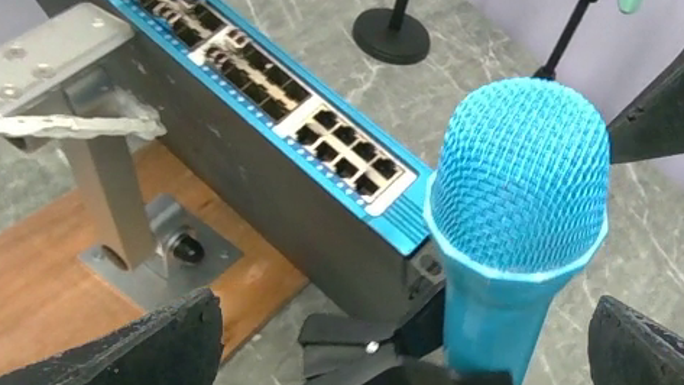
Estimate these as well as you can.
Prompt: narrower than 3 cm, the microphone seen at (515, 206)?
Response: No

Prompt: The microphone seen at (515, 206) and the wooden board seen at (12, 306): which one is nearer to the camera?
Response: The microphone is nearer.

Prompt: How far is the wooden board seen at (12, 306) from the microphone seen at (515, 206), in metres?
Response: Straight line: 0.504 m.

